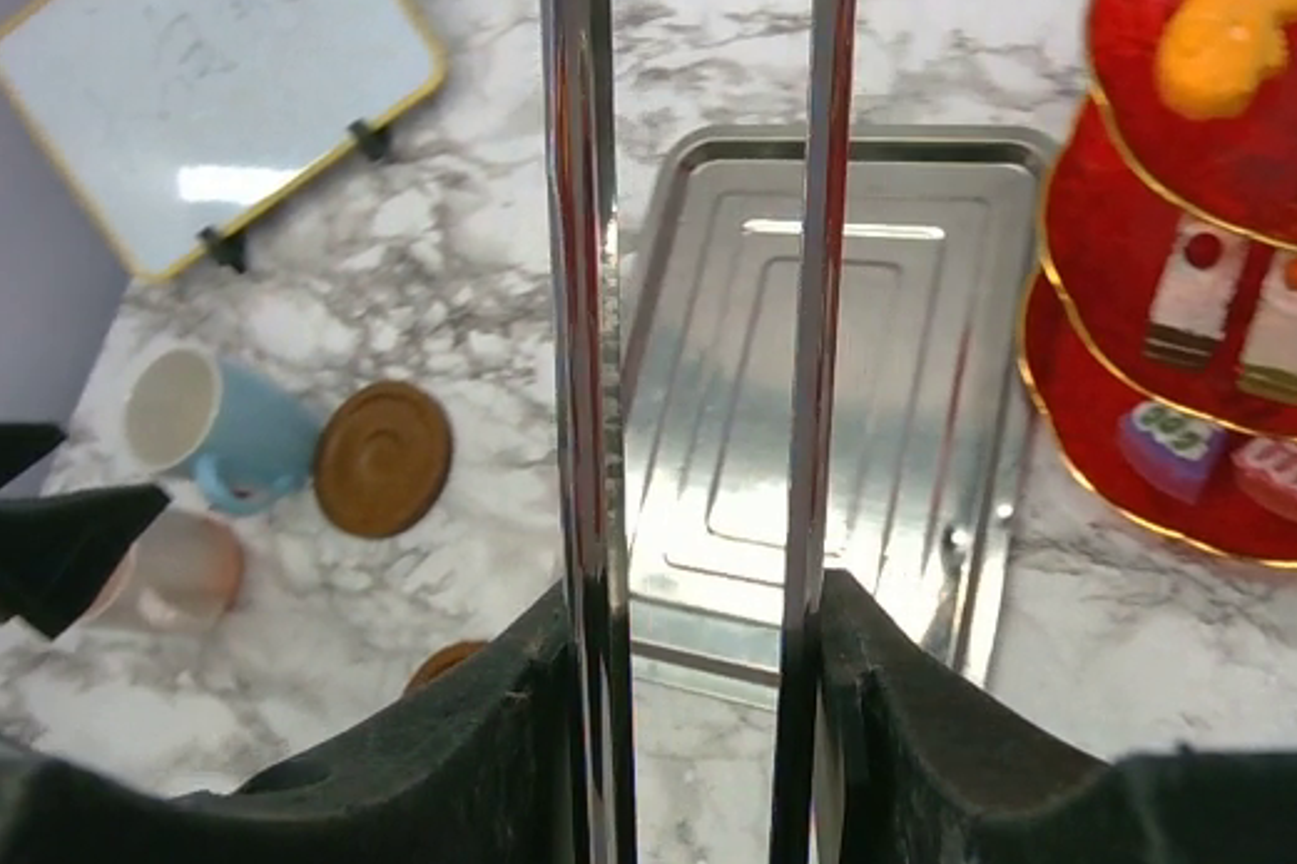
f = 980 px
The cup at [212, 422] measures 0.08 meters across.
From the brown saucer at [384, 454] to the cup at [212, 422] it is 0.11 meters.
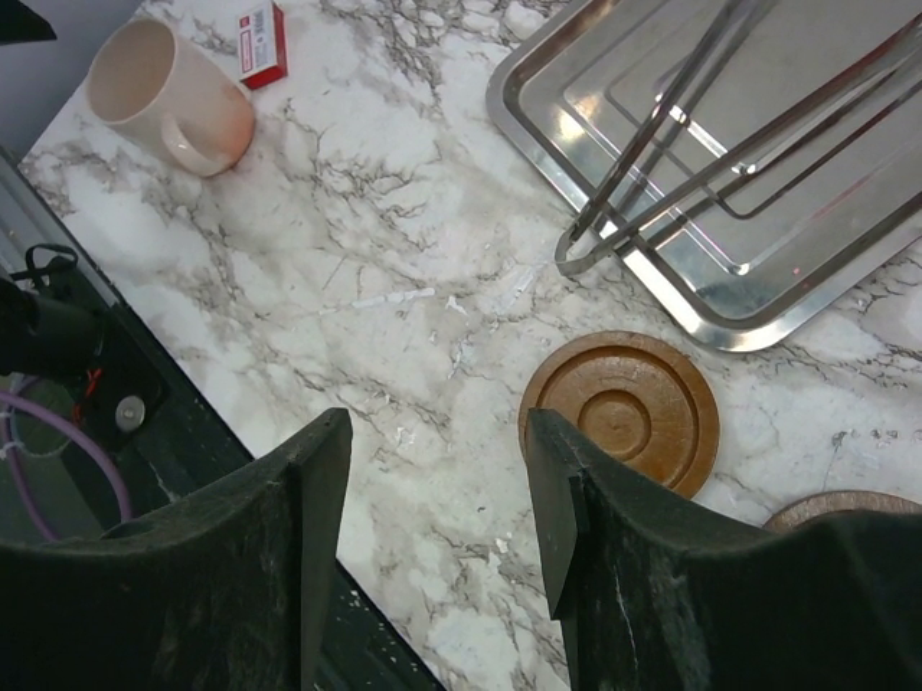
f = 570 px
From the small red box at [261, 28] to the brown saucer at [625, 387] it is 0.42 meters.
